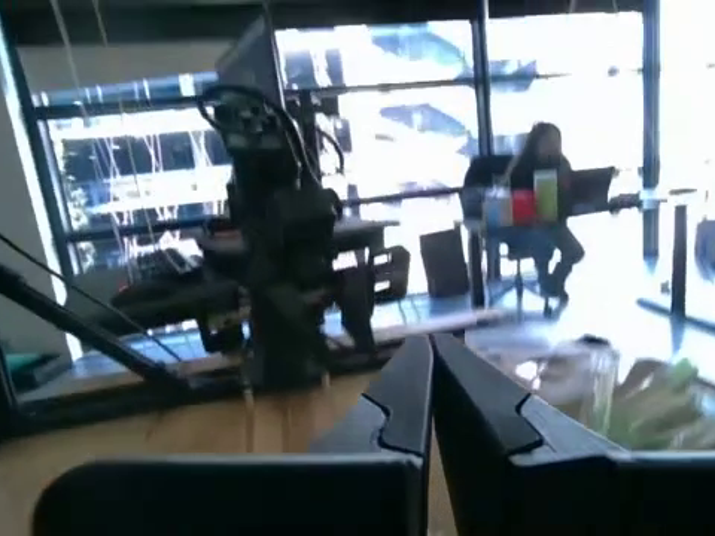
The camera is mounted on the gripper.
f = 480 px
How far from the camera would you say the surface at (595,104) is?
about 3.73 m
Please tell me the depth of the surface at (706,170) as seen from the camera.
about 3.94 m
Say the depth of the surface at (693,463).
about 0.03 m
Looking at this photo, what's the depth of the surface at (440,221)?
about 3.73 m
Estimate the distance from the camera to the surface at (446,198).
about 3.70 m
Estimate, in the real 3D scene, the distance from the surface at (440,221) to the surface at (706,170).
about 2.42 m
